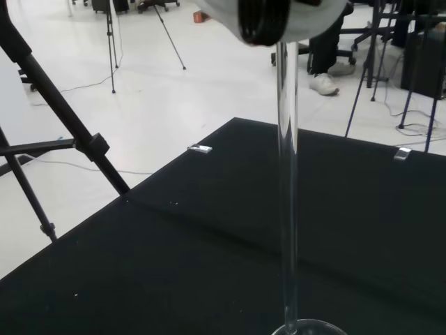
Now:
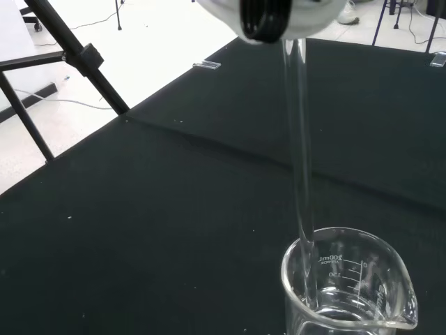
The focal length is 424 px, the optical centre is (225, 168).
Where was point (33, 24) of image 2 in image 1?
[29, 85]
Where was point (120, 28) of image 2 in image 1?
[114, 92]
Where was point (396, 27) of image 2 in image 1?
[372, 100]
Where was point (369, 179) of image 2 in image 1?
[340, 264]
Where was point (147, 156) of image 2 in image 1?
[146, 237]
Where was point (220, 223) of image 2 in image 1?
[211, 304]
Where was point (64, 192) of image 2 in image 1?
[70, 270]
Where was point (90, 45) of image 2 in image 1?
[98, 134]
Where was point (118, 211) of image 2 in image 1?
[119, 291]
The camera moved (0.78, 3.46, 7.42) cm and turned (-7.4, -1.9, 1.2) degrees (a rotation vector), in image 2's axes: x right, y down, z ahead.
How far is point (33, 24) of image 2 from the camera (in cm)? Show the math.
Same point in image 1: (29, 85)
Lens distortion: small
Without the rotation = (29, 85) rotated by (7.4, 1.9, -1.2) degrees = (37, 32)
Parallax in y = 32 - 24 = 8 px, too small to triangulate
Depth by eye ~ 349.8 cm
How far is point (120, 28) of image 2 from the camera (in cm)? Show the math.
Same point in image 1: (114, 92)
Lens distortion: small
Without the rotation = (114, 92) rotated by (7.4, 1.9, -1.2) degrees = (123, 37)
Parallax in y = 37 - 28 = 9 px, too small to triangulate
Depth by eye ~ 315.9 cm
